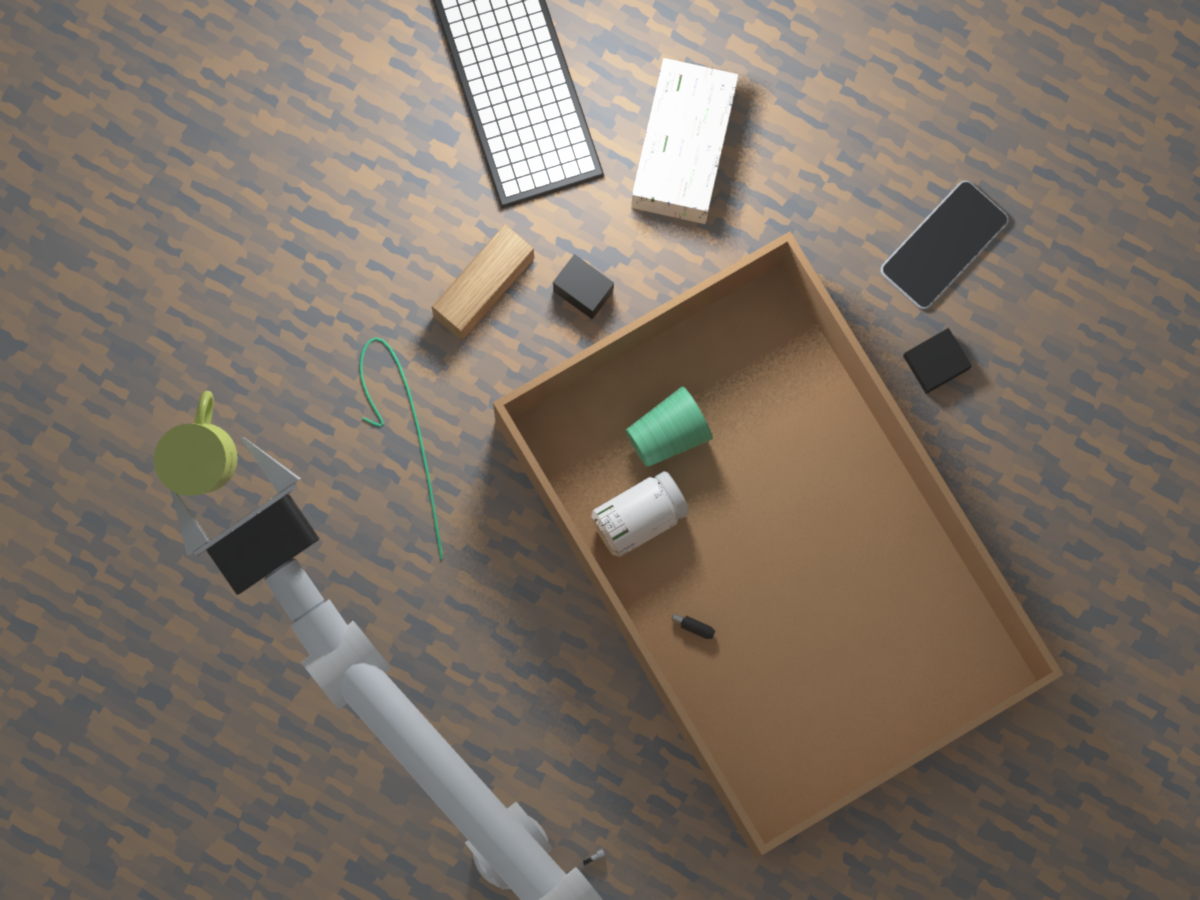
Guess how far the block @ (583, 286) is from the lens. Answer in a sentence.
The photo places the block @ (583, 286) at a depth of 357 centimeters.
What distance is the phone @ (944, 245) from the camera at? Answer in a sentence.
Seen from the camera, the phone @ (944, 245) lies at a depth of 363 centimeters.
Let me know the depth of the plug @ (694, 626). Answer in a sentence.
From the viewpoint of this photo, the plug @ (694, 626) is 354 centimeters away.
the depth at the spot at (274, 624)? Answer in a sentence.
The camera is separated from the spot at (274, 624) by 355 centimeters.
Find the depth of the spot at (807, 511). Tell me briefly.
The camera depth at the spot at (807, 511) is 358 centimeters.
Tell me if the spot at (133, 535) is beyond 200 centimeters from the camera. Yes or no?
Yes.
